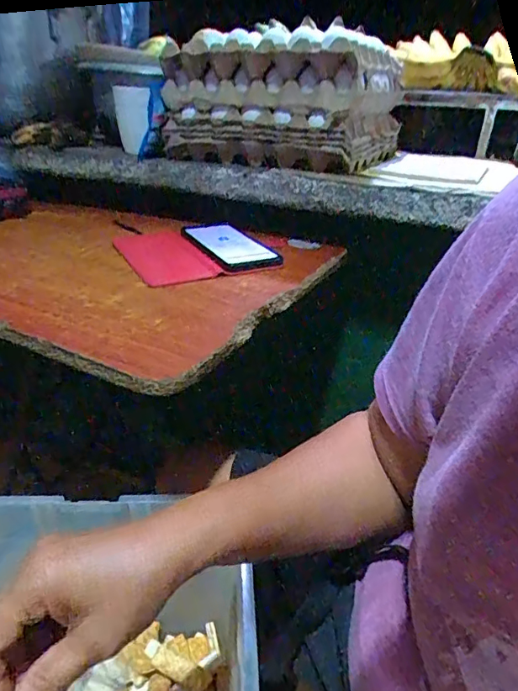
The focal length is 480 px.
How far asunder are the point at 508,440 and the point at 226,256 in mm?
451

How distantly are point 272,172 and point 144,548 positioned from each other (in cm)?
51.8

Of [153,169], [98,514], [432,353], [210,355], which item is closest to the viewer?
[432,353]

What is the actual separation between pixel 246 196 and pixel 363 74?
0.210 meters

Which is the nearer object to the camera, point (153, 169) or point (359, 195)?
point (359, 195)

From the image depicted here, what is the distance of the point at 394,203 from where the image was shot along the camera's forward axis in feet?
1.974

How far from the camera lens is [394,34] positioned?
2.993 feet

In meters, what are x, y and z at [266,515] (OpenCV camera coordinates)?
(0.005, 0.114, 0.323)

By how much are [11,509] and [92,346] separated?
21.4 cm

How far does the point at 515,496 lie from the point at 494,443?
0.92 inches

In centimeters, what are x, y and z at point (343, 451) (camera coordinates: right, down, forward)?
(6.6, 8.3, 37.8)

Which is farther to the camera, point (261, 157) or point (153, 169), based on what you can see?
point (153, 169)

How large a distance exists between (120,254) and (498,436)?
51.3 cm

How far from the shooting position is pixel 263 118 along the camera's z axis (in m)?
0.637

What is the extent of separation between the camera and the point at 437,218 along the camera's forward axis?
1.934ft

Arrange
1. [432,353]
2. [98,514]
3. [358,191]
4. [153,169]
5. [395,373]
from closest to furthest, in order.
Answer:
1. [432,353]
2. [395,373]
3. [98,514]
4. [358,191]
5. [153,169]

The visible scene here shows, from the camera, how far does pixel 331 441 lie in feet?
1.283

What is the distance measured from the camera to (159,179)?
74.4 cm

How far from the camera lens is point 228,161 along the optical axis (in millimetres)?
680

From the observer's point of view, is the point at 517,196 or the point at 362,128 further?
the point at 362,128

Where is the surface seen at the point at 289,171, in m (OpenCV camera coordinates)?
(0.041, -0.230, 0.639)

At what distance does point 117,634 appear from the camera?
10.17 inches

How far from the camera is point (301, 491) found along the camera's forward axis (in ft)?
1.135
